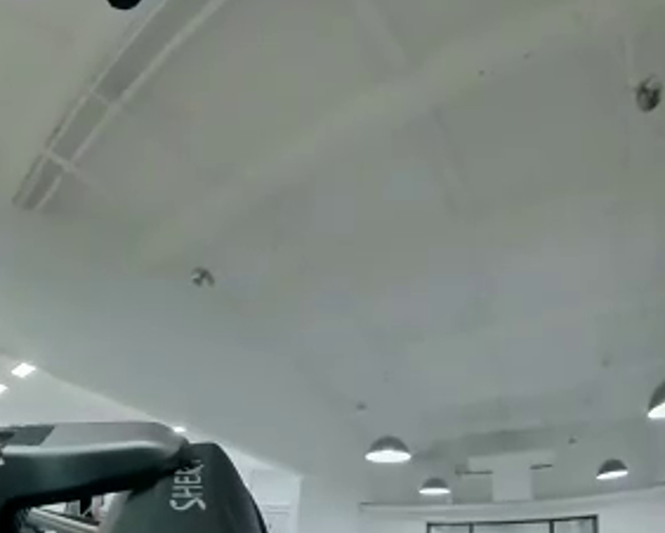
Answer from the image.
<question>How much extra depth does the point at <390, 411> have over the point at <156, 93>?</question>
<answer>3.29 m</answer>
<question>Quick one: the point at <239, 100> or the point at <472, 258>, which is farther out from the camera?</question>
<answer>The point at <472, 258></answer>
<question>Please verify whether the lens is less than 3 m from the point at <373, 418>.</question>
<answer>No</answer>
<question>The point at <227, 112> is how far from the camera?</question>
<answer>2.60 m</answer>
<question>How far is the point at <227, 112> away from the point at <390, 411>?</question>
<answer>4.81 m</answer>
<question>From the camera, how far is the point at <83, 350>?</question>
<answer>2.69 m</answer>
